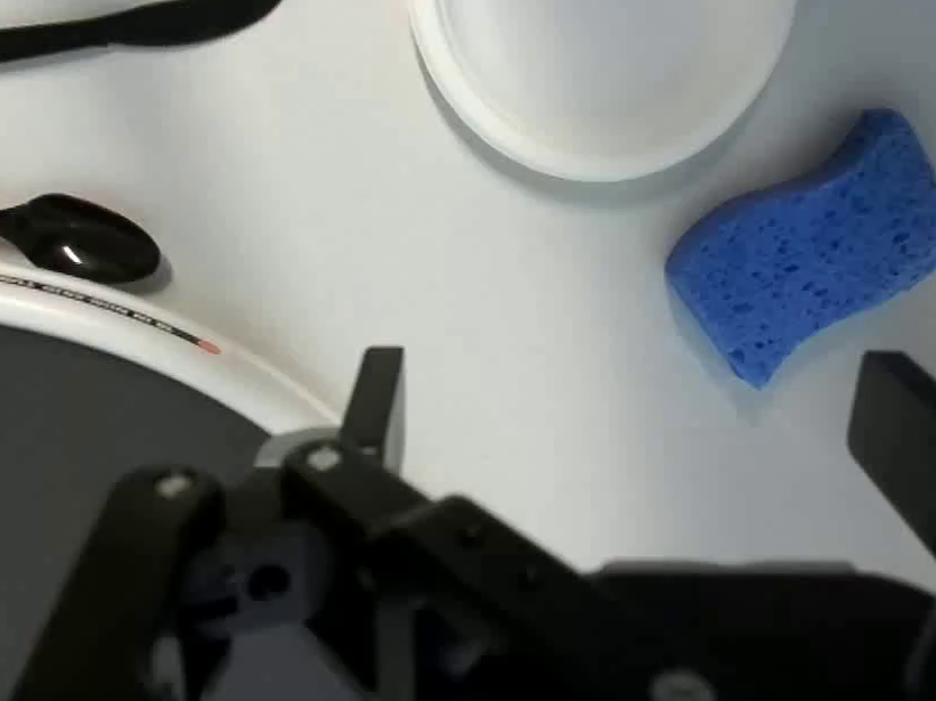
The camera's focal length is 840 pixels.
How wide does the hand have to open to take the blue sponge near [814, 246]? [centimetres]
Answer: I'd say 6.5 cm.
